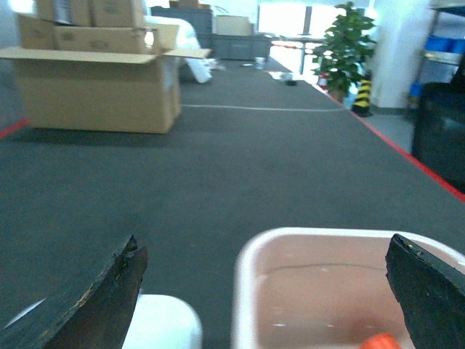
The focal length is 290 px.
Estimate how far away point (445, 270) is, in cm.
7.8
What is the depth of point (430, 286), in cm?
8.0
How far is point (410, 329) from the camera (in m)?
0.09
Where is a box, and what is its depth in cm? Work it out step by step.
Pixel: (36, 30)
Edges: (19, 31), (54, 31)
Span in pixels = 54 − 19 = 35 px
Actual span ≈ 11.1 cm
Depth = focal length × actual span ÷ span in pixels = 290 × 11.1 ÷ 35 = 92.0 cm
